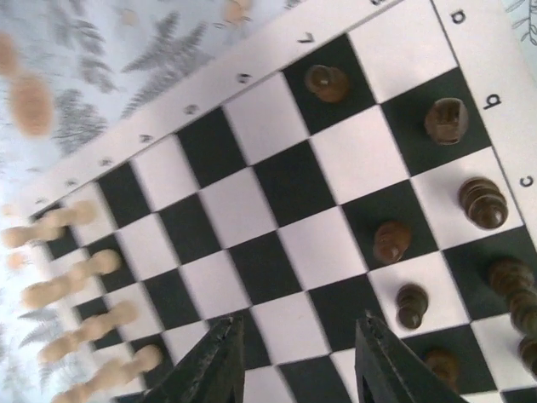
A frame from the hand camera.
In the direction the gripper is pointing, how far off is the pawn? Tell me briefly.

Looking down the gripper's axis, the fingertips are behind the pawn by 57 mm.

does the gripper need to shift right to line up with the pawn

Yes.

